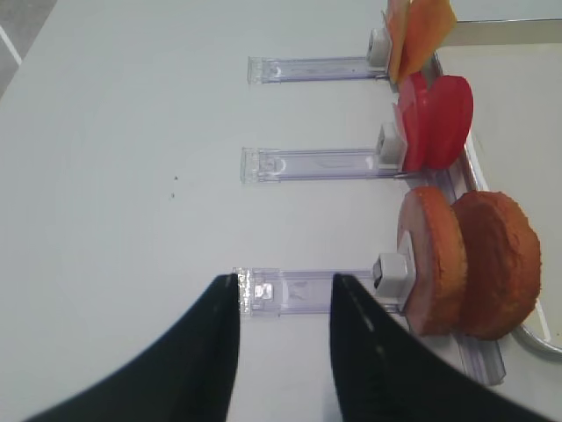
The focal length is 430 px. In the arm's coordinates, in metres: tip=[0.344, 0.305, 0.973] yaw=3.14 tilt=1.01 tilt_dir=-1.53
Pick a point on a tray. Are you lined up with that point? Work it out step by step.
Tray: pixel (518, 105)
Spot straight below the gripper: (307, 416)
Gap right in the image: about 0.223 m
Gap up in the image: about 0.272 m
Image right, in the arm's axes = (cos(yaw), sin(yaw)) = (cos(3.14), sin(3.14)) = (-1.000, 0.002)
Image up, in the arm's axes = (-sin(yaw), cos(yaw)) = (-0.002, -1.000)
Move = gap right * image right + gap up * image up = 0.223 * (-1.000, 0.002) + 0.272 * (-0.002, -1.000) = (-0.224, -0.272) m
Goal = tip + move = (0.344, 0.305) + (-0.224, -0.272) = (0.120, 0.033) m
Distance to move = sqrt((-0.224)^2 + (-0.272)^2) = 0.352 m
Lined up (within 0.02 m)? 0.352 >= 0.02, so no
